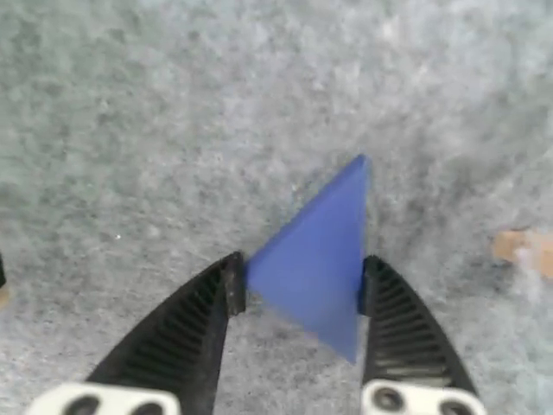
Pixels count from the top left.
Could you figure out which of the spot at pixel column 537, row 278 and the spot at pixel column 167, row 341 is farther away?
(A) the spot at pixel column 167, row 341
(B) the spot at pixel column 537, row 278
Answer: B
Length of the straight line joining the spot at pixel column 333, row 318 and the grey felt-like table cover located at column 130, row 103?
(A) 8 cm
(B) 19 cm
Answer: A
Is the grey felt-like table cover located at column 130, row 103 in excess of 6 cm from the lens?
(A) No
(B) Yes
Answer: B
